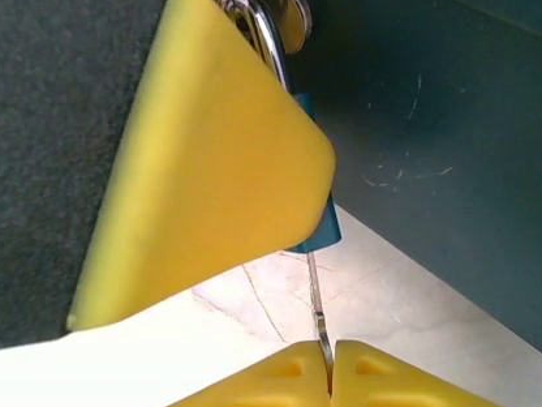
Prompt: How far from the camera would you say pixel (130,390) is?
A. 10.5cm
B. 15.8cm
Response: B

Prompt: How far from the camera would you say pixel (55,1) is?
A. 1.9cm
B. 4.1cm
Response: B

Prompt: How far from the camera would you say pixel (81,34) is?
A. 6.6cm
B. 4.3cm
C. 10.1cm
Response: B

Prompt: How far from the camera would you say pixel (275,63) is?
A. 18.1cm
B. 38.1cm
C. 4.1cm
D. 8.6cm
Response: D

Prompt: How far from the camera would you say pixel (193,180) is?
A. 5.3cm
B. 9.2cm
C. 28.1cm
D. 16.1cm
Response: A

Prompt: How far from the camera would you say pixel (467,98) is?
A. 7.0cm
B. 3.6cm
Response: A

